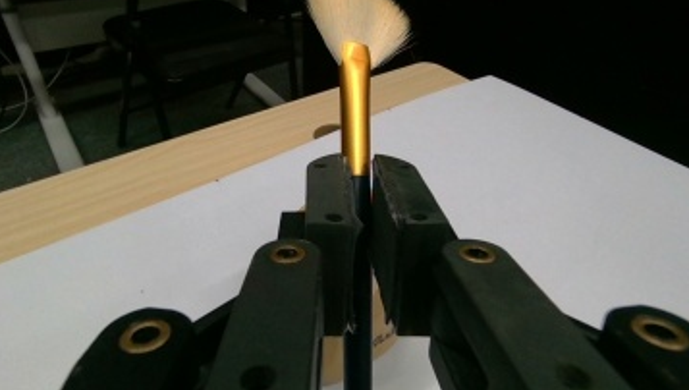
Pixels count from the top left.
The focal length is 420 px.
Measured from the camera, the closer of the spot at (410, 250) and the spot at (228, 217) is the spot at (410, 250).
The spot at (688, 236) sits 0.356 metres from the camera.
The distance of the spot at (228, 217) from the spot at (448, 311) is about 0.259 metres.
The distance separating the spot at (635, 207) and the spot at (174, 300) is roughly 0.386 metres.
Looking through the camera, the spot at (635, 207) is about 0.376 metres away.
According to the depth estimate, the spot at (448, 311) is 0.076 metres from the camera.
